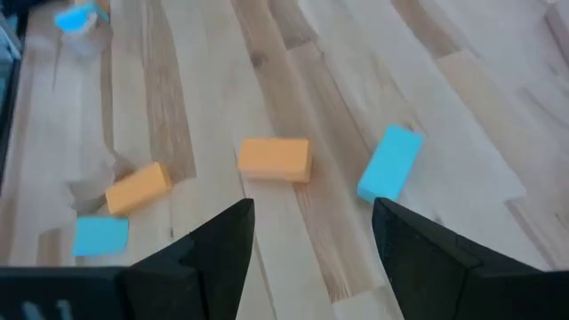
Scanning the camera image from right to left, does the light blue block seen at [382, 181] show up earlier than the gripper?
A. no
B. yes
B
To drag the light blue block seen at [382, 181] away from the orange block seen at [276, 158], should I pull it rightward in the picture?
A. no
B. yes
B
